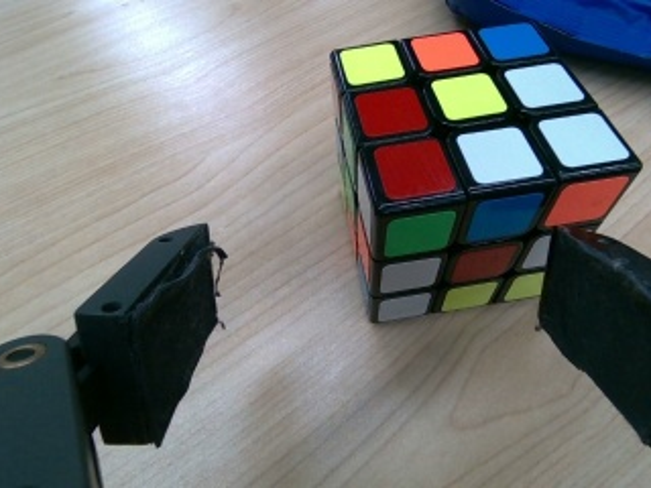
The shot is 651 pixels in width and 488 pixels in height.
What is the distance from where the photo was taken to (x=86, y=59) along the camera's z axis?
8.68 inches

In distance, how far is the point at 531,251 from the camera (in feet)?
0.305

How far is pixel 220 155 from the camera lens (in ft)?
0.580

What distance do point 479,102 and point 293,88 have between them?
12.5 cm

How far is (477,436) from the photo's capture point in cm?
11.4

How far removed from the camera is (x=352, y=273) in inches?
5.63

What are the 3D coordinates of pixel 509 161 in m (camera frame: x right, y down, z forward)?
(0.037, -0.017, 0.089)

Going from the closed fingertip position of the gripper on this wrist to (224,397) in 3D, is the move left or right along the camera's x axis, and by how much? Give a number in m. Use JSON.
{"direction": "left", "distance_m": 0.040}

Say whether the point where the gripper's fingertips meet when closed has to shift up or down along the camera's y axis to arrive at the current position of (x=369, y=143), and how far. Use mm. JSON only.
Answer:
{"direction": "up", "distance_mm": 27}

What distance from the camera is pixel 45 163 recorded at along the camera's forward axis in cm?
18.2

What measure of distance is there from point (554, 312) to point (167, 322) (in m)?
0.073

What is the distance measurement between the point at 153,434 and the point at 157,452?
0.058m

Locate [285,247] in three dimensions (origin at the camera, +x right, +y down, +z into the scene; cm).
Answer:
(-1.3, 0.1, 15.1)

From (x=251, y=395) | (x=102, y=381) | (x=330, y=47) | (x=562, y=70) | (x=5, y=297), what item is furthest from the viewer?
(x=330, y=47)

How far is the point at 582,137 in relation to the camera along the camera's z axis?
0.292 ft

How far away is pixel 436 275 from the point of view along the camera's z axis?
4.30 inches

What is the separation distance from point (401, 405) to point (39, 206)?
0.494ft

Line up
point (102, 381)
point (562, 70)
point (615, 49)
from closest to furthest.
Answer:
point (102, 381), point (562, 70), point (615, 49)

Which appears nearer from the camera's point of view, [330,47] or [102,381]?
[102,381]

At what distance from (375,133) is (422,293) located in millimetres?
48

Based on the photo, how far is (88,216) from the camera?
0.539ft

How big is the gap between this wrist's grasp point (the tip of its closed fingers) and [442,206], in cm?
3.3

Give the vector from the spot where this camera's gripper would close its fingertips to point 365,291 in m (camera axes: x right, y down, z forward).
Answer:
(0.000, 0.006, 0.013)

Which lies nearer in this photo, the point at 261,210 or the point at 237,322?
the point at 237,322

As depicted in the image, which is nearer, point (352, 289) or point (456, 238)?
point (456, 238)

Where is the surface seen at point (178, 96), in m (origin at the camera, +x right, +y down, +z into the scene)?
(-0.066, -0.066, 0.199)

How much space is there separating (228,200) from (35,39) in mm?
166
